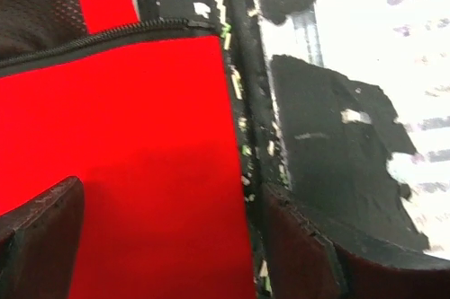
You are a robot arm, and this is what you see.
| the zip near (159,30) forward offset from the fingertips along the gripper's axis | 5 cm. |
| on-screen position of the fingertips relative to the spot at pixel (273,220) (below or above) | Above. |
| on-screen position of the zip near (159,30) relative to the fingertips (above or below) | Above. |
